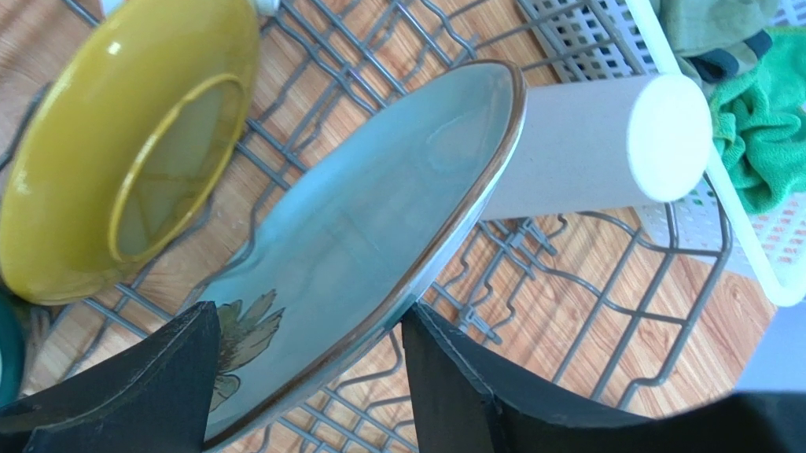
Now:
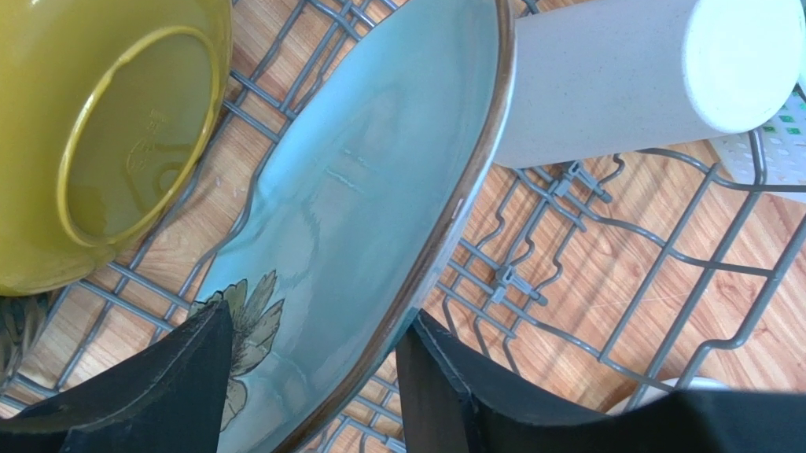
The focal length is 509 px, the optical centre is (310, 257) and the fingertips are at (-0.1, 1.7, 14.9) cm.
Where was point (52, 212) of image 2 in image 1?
[102, 229]
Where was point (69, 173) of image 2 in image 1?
[127, 198]
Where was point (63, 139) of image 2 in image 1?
[125, 169]
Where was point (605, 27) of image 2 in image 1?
[565, 108]
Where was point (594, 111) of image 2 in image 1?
[553, 176]
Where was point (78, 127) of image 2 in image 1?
[139, 156]
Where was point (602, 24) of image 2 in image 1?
[563, 106]
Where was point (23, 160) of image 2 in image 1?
[91, 181]
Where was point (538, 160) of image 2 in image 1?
[500, 214]
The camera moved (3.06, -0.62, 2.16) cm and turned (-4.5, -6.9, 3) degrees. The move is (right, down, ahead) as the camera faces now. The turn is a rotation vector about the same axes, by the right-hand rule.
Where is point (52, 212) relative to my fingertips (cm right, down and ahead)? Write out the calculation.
Match in image 1: (102, 229)
Lens distortion: small
Corrected for the turn = (102, 229) rotated by (4.5, 6.9, -3) degrees = (167, 200)
Disparity in x = 167 − 52 = 115 px
Pixels from centre = 167 − 310 = -143 px
Depth = (focal length × move right − pixels from centre × move ahead) ÷ disparity = (509 × 3.06 − (-143) × 2.16) ÷ 115 = (1557.54 − (-308.88)) ÷ 115 = 1866.42 ÷ 115 = 16.2 cm
Right of the camera = (x − centre x) × depth ÷ focal length = (52 − 310) × 16.2 ÷ 509 = -8.2 cm
Down from the camera = (y − centre y) × depth ÷ focal length = (212 − 257) × 16.2 ÷ 509 = -1.4 cm
From the fingertips = (right, down, depth) − fingertips = (-8.2, -1.4, 16.2) − (-0.1, 1.7, 14.9) = (-8.1, -3.1, 1.3) cm
Is that point where the fingertips would close? no
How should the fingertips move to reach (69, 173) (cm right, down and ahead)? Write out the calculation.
Match in image 1: (127, 198)
Lens distortion: small
Corrected for the turn = (127, 198) rotated by (4.5, 6.9, -3) degrees = (188, 168)
Disparity in x = 188 − 69 = 119 px
Pixels from centre = 188 − 310 = -122 px
Depth = (focal length × move right − pixels from centre × move ahead) ÷ disparity = (509 × 3.06 − (-122) × 2.16) ÷ 119 = (1557.54 − (-263.52)) ÷ 119 = 1821.06 ÷ 119 = 15.3 cm
Right of the camera = (x − centre x) × depth ÷ focal length = (69 − 310) × 15.3 ÷ 509 = -7.2 cm
Down from the camera = (y − centre y) × depth ÷ focal length = (173 − 257) × 15.3 ÷ 509 = -2.5 cm
From the fingertips = (right, down, depth) − fingertips = (-7.2, -2.5, 15.3) − (-0.1, 1.7, 14.9) = (-7.1, -4.2, 0.4) cm
Is that point where the fingertips would close? no
